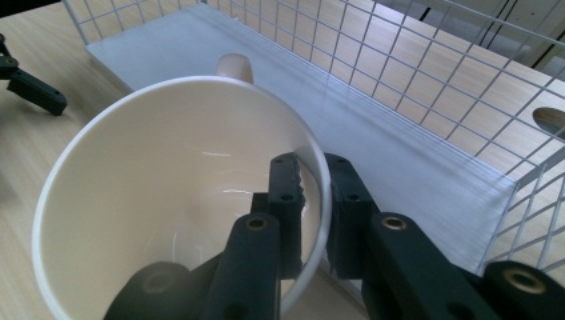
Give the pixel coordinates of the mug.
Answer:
(152, 180)

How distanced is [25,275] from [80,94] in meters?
0.174

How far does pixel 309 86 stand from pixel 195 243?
18.3 centimetres

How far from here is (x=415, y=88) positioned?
12.15 inches

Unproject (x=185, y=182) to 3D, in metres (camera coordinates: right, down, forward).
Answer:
(-0.058, 0.013, 0.177)

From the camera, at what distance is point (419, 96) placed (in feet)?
0.988

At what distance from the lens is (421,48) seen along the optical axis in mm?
361

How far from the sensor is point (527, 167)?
25.0 centimetres

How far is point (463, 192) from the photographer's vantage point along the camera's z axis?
0.705 feet

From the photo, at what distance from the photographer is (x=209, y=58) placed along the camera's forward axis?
303 millimetres

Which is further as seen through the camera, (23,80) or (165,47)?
(165,47)

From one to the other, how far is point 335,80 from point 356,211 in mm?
233

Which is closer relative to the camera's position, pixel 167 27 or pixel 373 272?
pixel 373 272

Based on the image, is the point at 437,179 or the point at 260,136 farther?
the point at 437,179

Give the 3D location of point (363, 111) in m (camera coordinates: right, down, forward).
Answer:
(0.074, -0.045, 0.263)

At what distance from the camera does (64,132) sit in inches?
9.76

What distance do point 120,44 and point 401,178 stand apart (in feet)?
1.018

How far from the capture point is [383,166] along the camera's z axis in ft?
0.739
